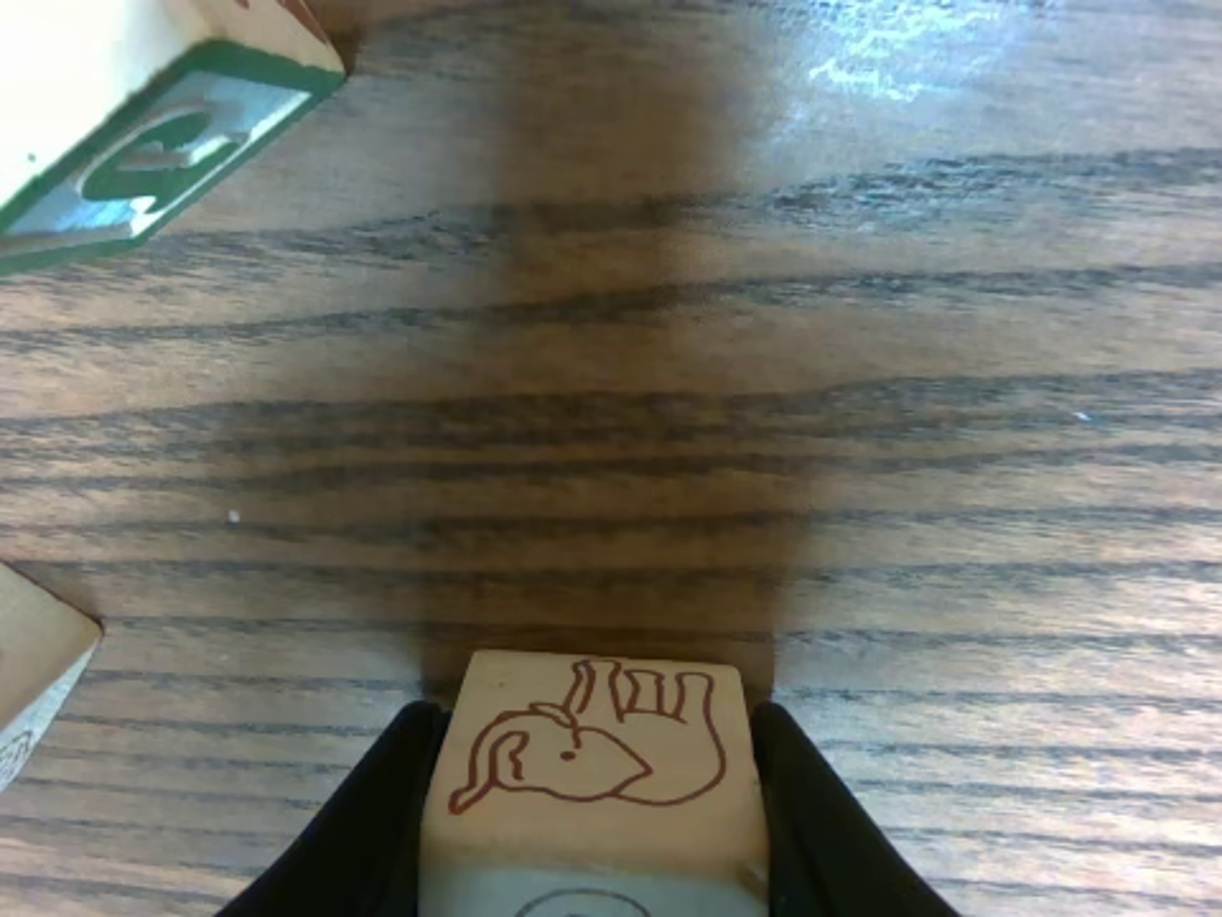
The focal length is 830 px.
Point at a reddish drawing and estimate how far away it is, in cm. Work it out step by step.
Position in the image: (625, 742)
Opposite edges: (477, 739), (713, 730)
Size in the image = sqrt((713 - 477)^2 + (739 - 730)^2) = 236 px
True size ≈ 2.3 cm
Depth = focal length * true size / size in the image = 830 * 2.3 / 236 = 8.1 cm
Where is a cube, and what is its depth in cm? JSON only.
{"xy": [6, 131], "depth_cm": 5.2}
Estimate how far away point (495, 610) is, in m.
0.096
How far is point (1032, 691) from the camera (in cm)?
9.4
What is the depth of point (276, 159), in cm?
8.0
